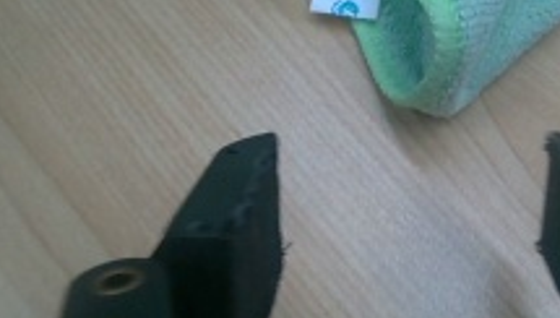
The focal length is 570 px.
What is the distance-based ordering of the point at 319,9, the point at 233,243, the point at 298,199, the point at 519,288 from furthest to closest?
the point at 319,9 > the point at 298,199 > the point at 519,288 > the point at 233,243

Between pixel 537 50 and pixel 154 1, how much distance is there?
0.393 feet

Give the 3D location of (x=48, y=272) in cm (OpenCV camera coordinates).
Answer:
(-5.7, 2.8, 15.1)

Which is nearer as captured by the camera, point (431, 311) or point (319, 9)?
point (431, 311)

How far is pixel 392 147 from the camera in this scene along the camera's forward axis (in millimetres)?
148

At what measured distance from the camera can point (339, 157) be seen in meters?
0.15

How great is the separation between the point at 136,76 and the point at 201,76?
0.02m

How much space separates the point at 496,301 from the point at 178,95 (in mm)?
103

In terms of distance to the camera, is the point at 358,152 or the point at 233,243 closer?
the point at 233,243

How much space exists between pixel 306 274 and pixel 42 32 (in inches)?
4.62

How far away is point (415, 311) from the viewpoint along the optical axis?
12.8 centimetres

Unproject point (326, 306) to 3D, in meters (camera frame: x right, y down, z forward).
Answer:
(0.011, 0.034, 0.133)

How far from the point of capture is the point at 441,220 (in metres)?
0.14

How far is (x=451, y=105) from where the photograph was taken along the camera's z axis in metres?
0.14

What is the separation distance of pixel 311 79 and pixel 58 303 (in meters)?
0.09

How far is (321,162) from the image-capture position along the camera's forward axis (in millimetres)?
150

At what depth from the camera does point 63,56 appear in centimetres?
18.3

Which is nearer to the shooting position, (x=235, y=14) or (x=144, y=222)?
(x=144, y=222)

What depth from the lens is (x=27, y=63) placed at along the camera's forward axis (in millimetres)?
185

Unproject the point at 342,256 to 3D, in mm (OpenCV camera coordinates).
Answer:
(16, 24, 137)

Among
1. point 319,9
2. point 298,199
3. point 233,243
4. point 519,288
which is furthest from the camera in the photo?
point 319,9

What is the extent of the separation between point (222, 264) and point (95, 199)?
0.313 ft

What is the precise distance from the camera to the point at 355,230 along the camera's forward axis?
0.458 ft
